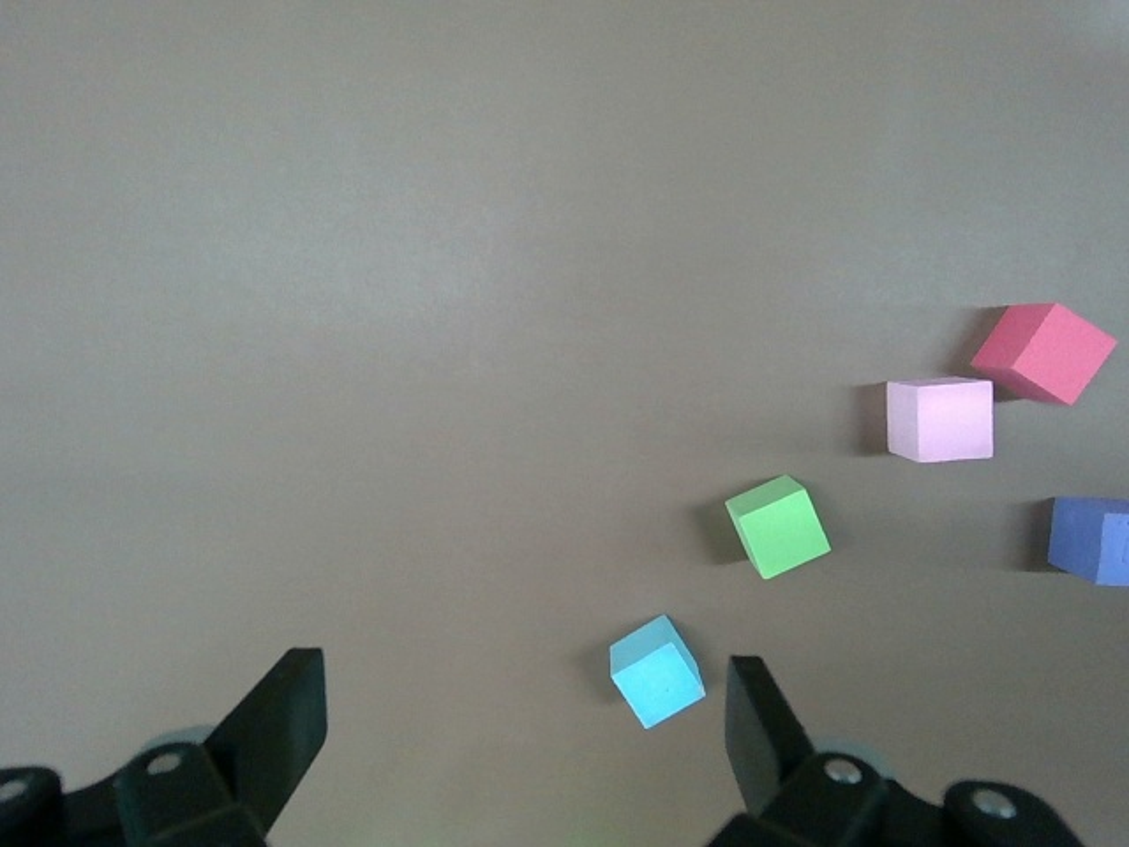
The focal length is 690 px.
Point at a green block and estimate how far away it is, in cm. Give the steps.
Location: (773, 516)
Endpoints: (760, 485), (796, 566)
Size in pixels = √((796 - 760)² + (566 - 485)²) = 89 px
Physical size ≈ 7.5 cm
Depth = focal length · physical size / size in pixels = 690 · 7.5 / 89 = 58.1 cm
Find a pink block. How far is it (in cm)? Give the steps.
Location: (1045, 352)
Endpoints: (1017, 393), (1071, 311)
Size in pixels = √((1071 - 1017)² + (393 - 311)²) = 98 px
Physical size ≈ 7.7 cm
Depth = focal length · physical size / size in pixels = 690 · 7.7 / 98 = 54.2 cm
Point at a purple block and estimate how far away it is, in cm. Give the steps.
Location: (939, 419)
Endpoints: (940, 380), (940, 461)
Size in pixels = 461 - 380 = 81 px
Physical size ≈ 6.6 cm
Depth = focal length · physical size / size in pixels = 690 · 6.6 / 81 = 56.2 cm
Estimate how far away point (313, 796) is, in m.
0.682
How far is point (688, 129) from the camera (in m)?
0.574
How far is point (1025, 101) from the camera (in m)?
0.563
